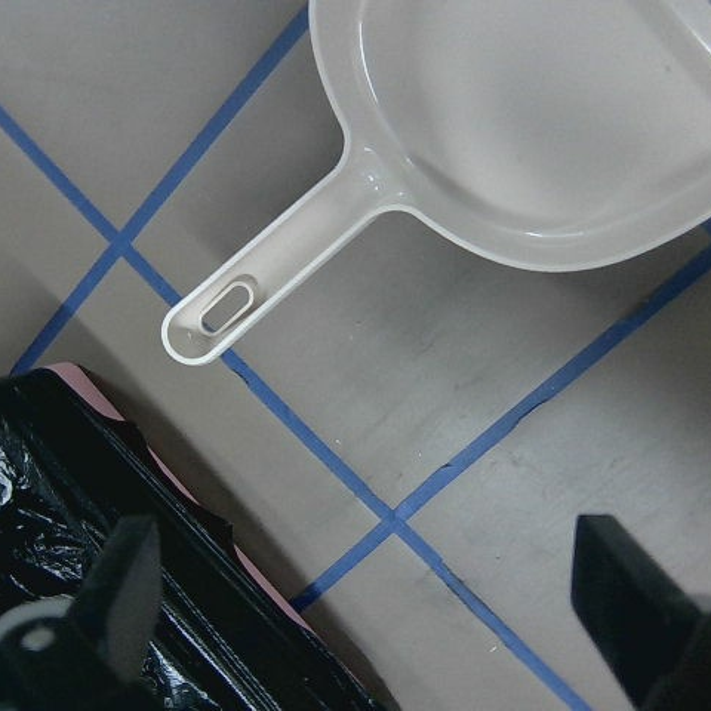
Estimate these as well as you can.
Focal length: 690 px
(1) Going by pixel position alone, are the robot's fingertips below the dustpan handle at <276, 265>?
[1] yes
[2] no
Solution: [1] yes
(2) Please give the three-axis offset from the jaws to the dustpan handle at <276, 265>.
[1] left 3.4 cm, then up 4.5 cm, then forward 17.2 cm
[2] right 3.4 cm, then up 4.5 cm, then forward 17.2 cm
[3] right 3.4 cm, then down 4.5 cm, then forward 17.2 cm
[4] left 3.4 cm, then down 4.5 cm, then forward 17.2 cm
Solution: [1] left 3.4 cm, then up 4.5 cm, then forward 17.2 cm
